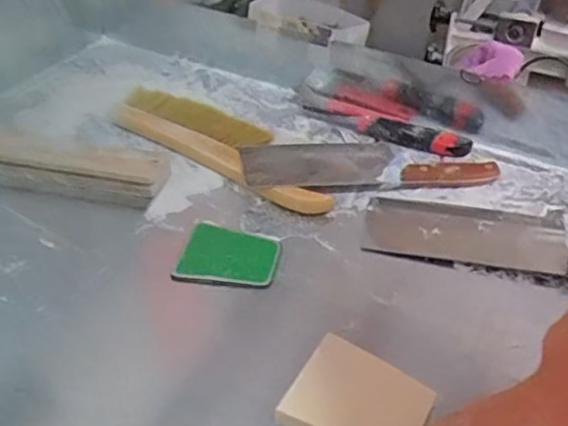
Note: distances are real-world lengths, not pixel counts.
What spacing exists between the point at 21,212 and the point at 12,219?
1.6cm

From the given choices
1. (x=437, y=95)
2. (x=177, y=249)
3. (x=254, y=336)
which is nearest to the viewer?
(x=254, y=336)

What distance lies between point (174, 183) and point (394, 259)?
0.867 ft

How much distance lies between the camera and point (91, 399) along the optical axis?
482 millimetres

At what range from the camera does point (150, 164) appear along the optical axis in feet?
2.22

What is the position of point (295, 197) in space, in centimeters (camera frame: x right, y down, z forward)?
(1.3, -1.7, 66.7)

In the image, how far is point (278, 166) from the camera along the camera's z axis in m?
0.69

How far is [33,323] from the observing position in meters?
0.53

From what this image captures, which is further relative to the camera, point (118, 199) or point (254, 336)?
point (118, 199)

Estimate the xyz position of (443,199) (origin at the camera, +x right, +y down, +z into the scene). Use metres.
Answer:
(0.186, -0.016, 0.696)

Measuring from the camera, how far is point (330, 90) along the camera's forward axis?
2.847 feet

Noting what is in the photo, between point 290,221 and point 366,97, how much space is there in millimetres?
279

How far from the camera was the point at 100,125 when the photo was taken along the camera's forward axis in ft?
2.60

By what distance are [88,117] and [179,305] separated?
0.36 meters

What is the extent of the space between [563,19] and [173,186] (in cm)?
117.8

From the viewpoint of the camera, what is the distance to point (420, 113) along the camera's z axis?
825 mm

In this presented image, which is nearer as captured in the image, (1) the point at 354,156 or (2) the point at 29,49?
(1) the point at 354,156

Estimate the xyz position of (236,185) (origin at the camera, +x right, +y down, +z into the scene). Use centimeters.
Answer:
(-5.5, -3.2, 69.6)

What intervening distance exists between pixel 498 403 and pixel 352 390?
138 millimetres

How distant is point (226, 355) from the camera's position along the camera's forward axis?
1.689 feet

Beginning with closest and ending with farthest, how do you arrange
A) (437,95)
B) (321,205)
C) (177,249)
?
(177,249) < (321,205) < (437,95)

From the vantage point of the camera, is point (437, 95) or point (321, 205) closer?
point (321, 205)

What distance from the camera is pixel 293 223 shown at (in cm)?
65.1
